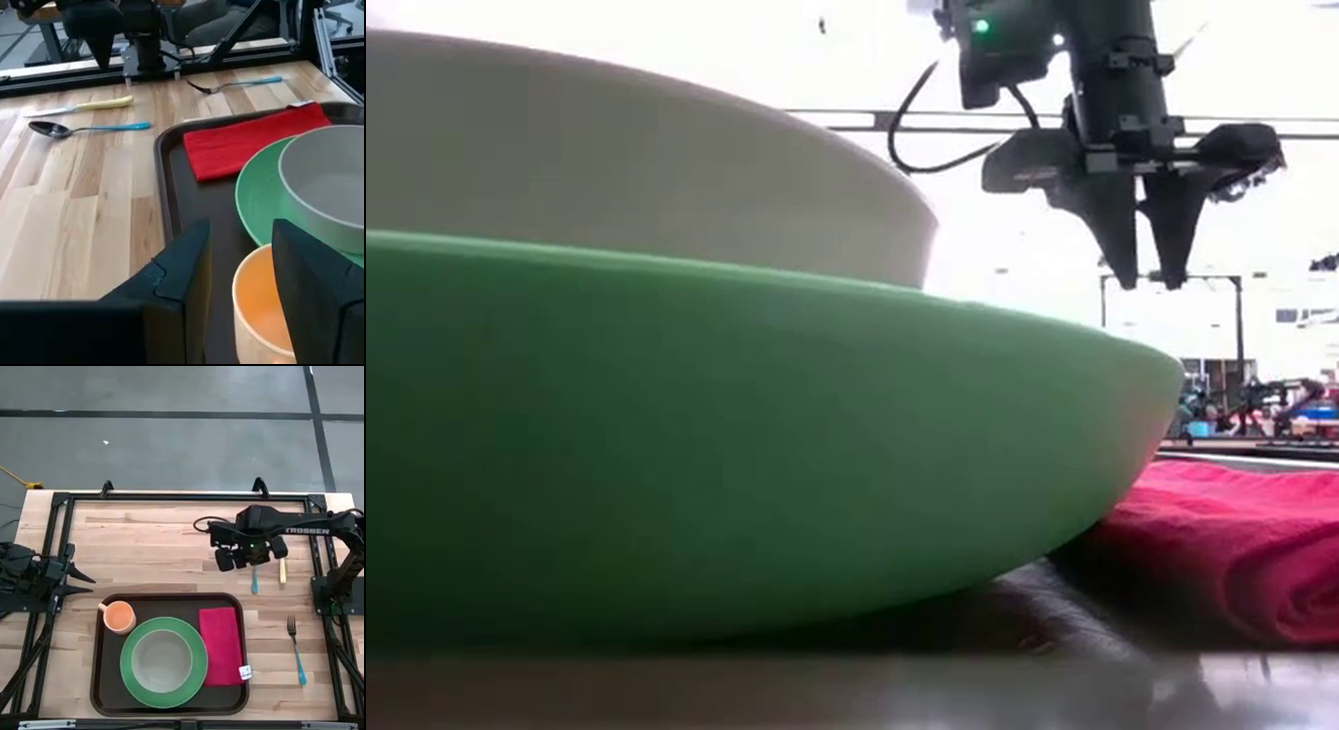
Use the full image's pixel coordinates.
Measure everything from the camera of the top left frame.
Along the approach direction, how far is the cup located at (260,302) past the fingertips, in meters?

approximately 0.130 meters

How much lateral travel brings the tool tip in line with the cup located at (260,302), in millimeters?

right: 27 millimeters

